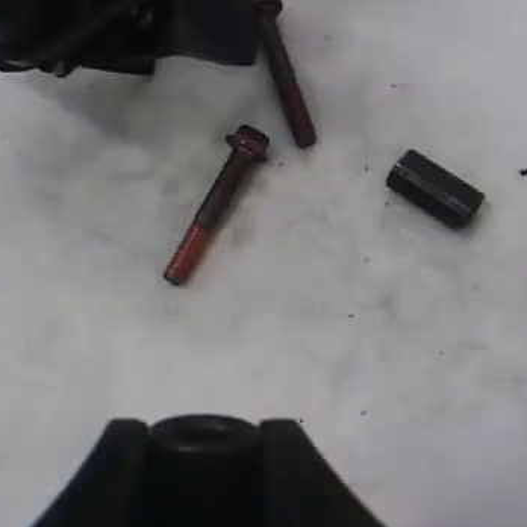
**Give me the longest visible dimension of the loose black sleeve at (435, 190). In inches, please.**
1.4

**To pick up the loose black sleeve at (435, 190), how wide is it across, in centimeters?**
1.7

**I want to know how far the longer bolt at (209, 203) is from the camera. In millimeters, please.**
310

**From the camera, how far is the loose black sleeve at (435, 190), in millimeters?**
285

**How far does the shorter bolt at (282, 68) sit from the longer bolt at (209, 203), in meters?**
0.067

